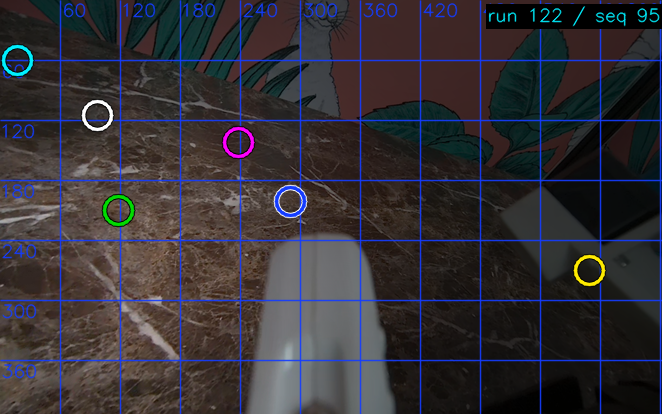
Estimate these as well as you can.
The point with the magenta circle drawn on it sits 0.36 m from the camera.
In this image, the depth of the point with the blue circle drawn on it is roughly 0.32 m.
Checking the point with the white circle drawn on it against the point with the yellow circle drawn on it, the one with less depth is the point with the yellow circle drawn on it.
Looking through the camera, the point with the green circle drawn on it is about 0.24 m away.
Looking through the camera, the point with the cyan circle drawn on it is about 0.32 m away.
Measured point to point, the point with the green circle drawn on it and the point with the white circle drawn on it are 0.12 m apart.
